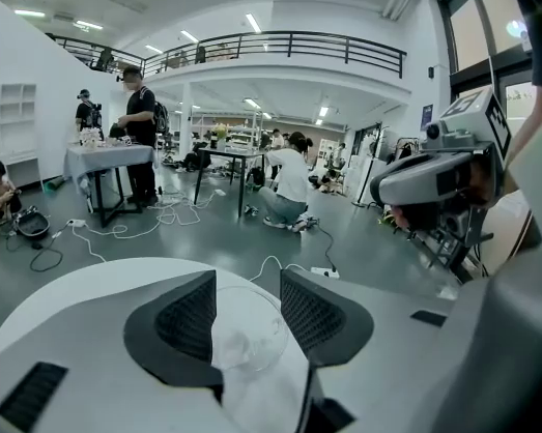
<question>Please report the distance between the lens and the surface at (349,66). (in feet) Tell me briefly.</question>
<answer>Depth: 8.7ft.</answer>
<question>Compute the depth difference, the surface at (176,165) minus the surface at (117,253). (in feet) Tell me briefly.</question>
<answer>9.6ft behind.</answer>
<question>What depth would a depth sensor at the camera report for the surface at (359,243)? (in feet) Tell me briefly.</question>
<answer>Looks like 7.1ft.</answer>
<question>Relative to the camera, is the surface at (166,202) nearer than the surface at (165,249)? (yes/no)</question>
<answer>no</answer>
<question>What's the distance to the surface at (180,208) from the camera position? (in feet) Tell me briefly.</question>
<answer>6.9ft from the camera.</answer>
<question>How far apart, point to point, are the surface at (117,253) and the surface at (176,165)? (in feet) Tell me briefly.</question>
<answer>Just about 12.3ft.</answer>
